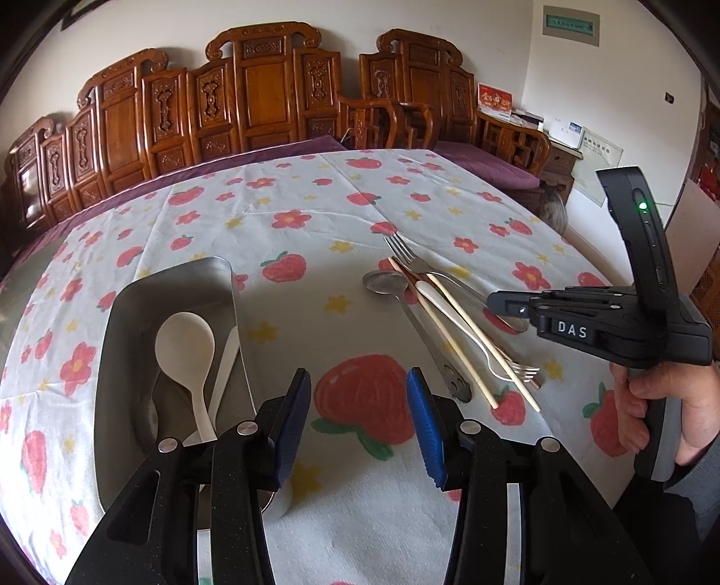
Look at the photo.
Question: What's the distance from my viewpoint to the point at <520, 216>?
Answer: 0.435 m

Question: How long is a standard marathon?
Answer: About 42.2 kilometres

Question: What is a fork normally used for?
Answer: A fork is normally used for picking up and eating food.

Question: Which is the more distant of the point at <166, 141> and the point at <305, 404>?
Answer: the point at <166, 141>

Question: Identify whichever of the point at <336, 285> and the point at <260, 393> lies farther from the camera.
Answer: the point at <336, 285>

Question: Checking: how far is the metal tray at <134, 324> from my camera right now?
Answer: 0.199 m

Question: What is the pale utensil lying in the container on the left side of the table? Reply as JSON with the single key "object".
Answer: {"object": "spoon"}

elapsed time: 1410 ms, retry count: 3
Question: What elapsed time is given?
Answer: The elapsed time given is 1410 ms.

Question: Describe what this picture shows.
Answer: A gripper's dark jaws reach over a table with a strawberry-patterned cloth, where a metal tray and some cutlery are laid out, while a hand holds another device on the right and carved wooden seats stand behind.

